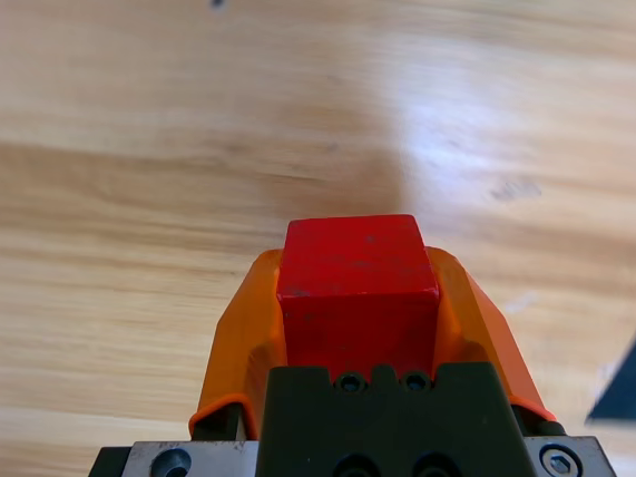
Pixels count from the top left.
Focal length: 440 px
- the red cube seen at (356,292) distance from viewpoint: 108 millimeters
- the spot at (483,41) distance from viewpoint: 139 millimeters
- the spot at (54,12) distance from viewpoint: 138 millimeters
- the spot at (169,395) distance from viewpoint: 216 millimeters
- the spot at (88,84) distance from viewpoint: 148 millimeters
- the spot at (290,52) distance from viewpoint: 142 millimeters
